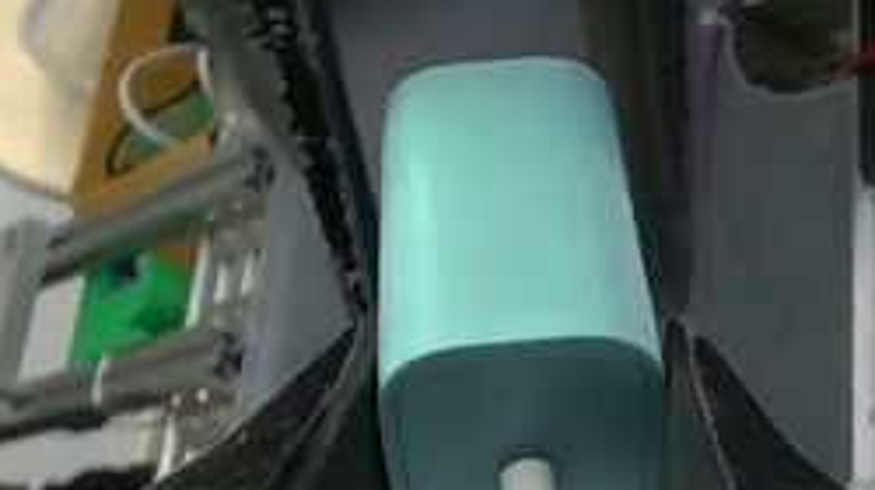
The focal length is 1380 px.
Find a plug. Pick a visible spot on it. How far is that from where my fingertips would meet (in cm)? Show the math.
Where the fingertips would meet: pixel (528, 356), depth ≈ 14.9 cm
Plug: pixel (523, 316), depth ≈ 13.2 cm
Forward = object depth - fingertip depth = 13.2 - 14.9 = -1.7 cm
Right of the fingertips ≈ 0.0 cm
Down from the fingertips ≈ -0.6 cm
Distance = sqrt(forward^2 + right^2 + down^2) = sqrt((-1.7)^2 + 0.0^2 + (-0.6)^2) = 1.8 cm
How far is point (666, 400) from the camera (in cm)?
13.5
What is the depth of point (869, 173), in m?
0.515
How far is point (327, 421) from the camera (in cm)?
11.5
